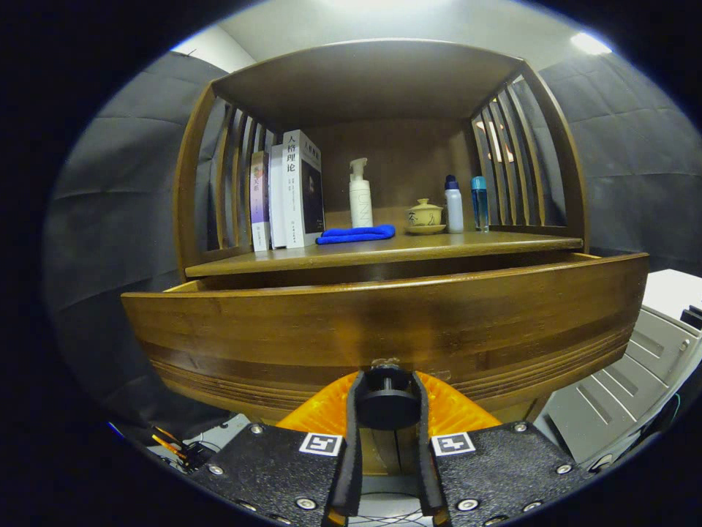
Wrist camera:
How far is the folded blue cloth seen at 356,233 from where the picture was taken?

Around 0.43 metres

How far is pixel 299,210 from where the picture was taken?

Around 0.42 metres

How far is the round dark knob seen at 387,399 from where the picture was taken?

Around 0.10 metres

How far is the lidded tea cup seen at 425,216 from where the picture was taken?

Around 0.44 metres

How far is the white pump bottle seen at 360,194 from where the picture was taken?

Around 0.46 metres

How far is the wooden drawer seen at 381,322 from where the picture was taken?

Around 0.14 metres

